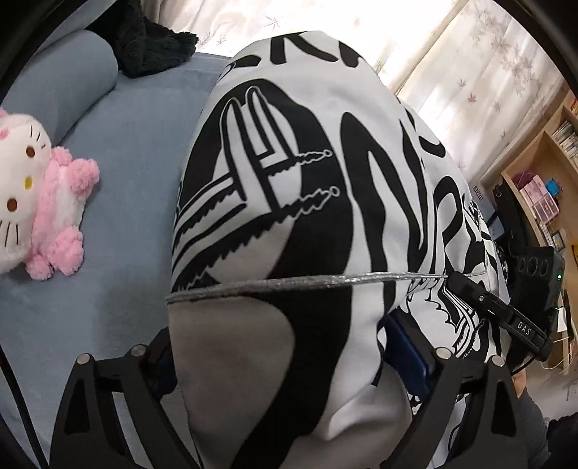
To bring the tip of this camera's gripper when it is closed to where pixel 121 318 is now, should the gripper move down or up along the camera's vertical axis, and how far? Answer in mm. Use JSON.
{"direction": "down", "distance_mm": 41}

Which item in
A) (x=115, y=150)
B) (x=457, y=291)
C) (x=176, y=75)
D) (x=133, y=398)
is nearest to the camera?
(x=133, y=398)

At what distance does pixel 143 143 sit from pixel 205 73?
1.056ft

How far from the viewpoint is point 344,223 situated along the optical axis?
0.060 meters

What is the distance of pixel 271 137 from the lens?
2.49 inches

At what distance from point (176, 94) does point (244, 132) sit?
1.511ft

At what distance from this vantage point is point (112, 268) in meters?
0.187

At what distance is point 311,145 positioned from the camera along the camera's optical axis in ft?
0.209

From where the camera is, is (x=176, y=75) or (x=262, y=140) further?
(x=176, y=75)

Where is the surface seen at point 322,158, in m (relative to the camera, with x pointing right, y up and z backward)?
(0.011, 0.026, -0.063)

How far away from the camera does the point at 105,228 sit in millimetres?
200

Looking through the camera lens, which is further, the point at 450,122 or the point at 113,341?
the point at 450,122

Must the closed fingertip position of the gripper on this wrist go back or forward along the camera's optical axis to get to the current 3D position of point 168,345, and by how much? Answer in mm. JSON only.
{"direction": "back", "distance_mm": 58}

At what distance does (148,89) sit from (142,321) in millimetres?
479

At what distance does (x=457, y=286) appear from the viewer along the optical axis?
131 mm

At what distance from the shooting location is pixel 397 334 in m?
0.080

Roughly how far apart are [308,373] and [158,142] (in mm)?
367

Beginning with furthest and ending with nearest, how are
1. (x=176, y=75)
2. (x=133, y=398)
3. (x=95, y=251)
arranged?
1. (x=176, y=75)
2. (x=95, y=251)
3. (x=133, y=398)

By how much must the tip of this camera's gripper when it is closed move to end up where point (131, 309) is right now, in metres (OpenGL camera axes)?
(-0.159, -0.033, -0.051)

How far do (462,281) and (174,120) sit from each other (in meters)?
0.459

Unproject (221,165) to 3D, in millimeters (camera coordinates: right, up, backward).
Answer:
(-20, 25, -64)

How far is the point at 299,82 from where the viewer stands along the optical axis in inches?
2.77

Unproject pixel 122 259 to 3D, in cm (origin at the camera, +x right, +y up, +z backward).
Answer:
(-18.2, -1.8, -19.7)

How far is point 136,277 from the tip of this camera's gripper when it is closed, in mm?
174

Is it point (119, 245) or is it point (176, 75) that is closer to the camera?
point (119, 245)

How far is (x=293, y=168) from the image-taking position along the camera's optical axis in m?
0.061
